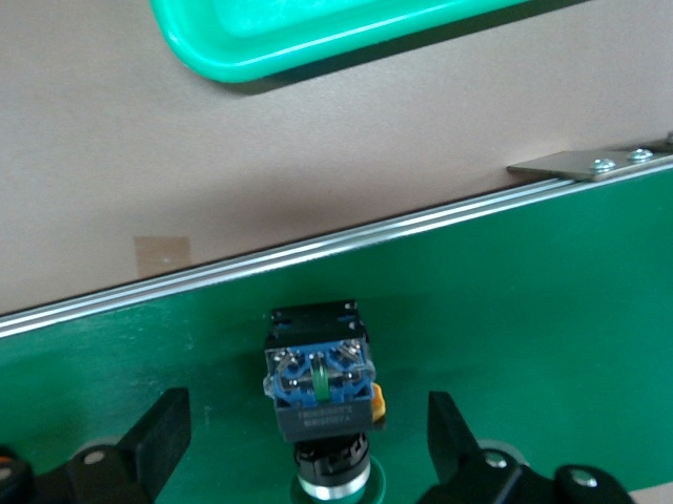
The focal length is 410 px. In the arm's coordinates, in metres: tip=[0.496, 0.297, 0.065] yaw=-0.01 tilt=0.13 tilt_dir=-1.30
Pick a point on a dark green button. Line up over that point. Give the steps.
Dark green button: at (321, 395)
Where the gripper would land: (312, 401)
Error right in the picture ≈ 0.004 m
Error up in the picture ≈ 0.021 m
Picture right, in the arm's axes = (cos(yaw), sin(yaw)) = (cos(-0.01), sin(-0.01)) = (1.000, -0.010)
Picture up, in the arm's axes = (-sin(yaw), cos(yaw)) = (0.010, 1.000)
Move = error right · picture right + error up · picture up = 0.004 · (1.000, -0.010) + 0.021 · (0.010, 1.000) = (0.004, 0.021) m
Target = tip + move = (0.496, 0.297) + (0.004, 0.021) = (0.500, 0.318) m
Distance to move = √(0.004² + 0.021²) = 0.021 m
Lined up before moving (within 0.02 m)? 0.021 ≥ 0.02, so no
